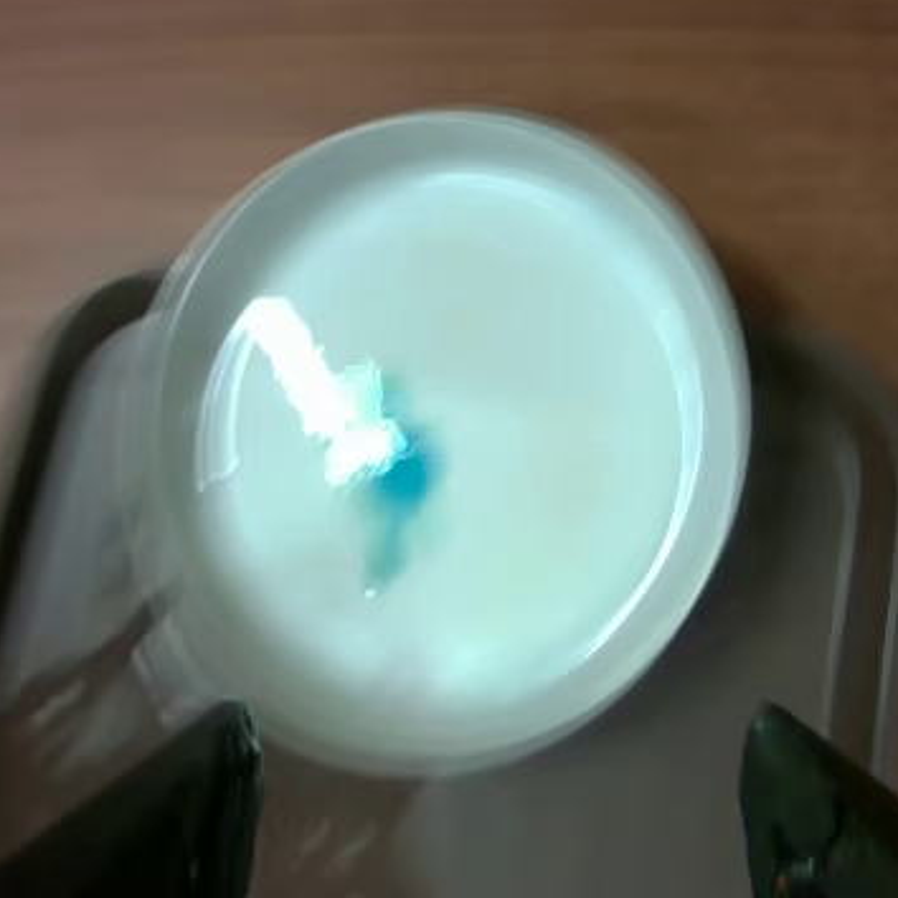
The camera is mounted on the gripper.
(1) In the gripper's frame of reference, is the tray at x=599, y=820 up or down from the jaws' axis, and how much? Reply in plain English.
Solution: You'd move 12.1 cm down.
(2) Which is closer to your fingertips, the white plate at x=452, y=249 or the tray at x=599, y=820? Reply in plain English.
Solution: The tray, it's closer.
